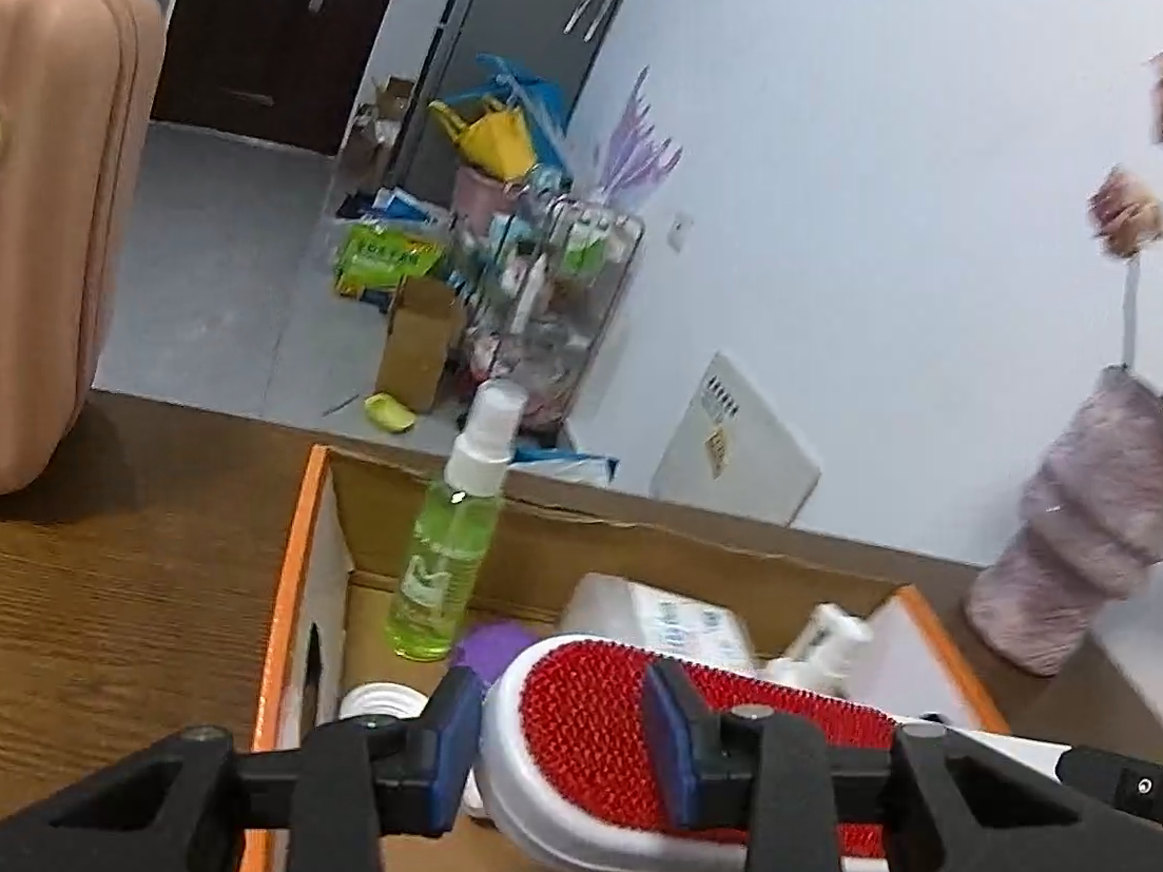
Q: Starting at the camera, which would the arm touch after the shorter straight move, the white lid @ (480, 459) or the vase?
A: the white lid
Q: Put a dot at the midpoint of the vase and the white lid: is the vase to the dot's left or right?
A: right
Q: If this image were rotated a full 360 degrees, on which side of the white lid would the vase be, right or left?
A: right
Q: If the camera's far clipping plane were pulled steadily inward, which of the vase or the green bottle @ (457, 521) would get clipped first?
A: the vase
